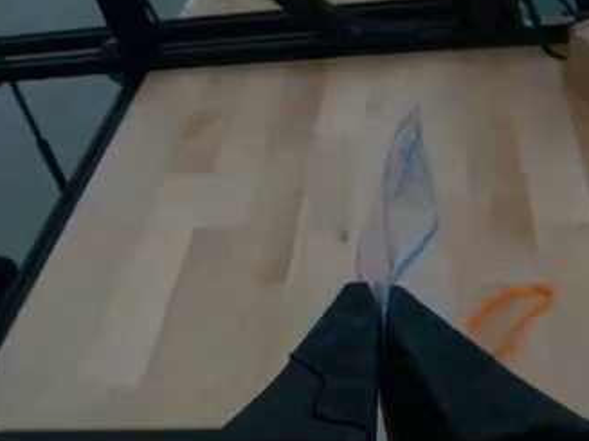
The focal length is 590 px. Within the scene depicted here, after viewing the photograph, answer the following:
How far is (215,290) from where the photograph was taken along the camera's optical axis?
425mm

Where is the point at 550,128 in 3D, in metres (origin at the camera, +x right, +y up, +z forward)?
(0.211, 0.076, 0.472)

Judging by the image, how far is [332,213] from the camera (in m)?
0.455

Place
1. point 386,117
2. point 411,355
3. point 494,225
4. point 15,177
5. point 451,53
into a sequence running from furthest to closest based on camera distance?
point 15,177
point 451,53
point 386,117
point 494,225
point 411,355

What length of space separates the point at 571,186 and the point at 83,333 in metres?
0.373

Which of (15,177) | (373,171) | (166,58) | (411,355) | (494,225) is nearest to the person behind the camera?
(411,355)

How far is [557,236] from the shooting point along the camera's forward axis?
399 mm

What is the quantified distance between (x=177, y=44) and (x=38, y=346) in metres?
0.368

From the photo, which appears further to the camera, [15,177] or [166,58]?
[15,177]

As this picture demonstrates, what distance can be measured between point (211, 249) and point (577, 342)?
262 millimetres

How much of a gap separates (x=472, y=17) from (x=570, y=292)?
0.298m

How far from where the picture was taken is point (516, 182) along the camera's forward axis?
1.444 feet

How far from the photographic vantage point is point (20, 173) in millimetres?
1775

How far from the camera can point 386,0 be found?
61.4cm

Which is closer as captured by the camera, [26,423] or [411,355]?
[411,355]

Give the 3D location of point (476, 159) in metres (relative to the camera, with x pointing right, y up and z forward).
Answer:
(0.147, 0.049, 0.464)

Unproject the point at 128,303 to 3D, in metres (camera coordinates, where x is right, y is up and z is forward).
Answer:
(-0.121, -0.061, 0.432)

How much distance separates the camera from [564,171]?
1.436ft

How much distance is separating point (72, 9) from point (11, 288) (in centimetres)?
237.1

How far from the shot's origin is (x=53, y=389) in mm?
395

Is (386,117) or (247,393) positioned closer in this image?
(247,393)

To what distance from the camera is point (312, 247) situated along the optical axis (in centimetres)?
43.5

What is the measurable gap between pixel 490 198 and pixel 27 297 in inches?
14.27
